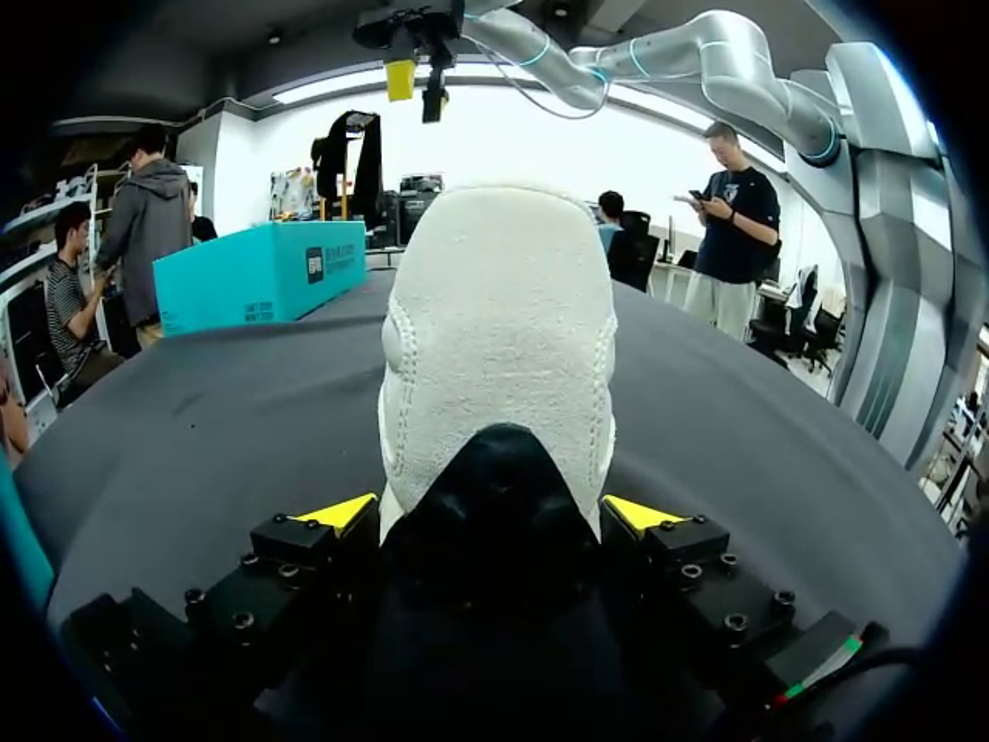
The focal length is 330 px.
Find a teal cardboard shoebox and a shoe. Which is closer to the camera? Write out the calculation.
Teal cardboard shoebox: pixel (263, 274), depth ≈ 32.7 cm
Shoe: pixel (499, 323), depth ≈ 7.8 cm
Compare the depths: 7.8 < 32.7
Closer: shoe
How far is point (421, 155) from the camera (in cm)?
248.3
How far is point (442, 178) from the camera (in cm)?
260.2
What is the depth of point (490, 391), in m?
0.078
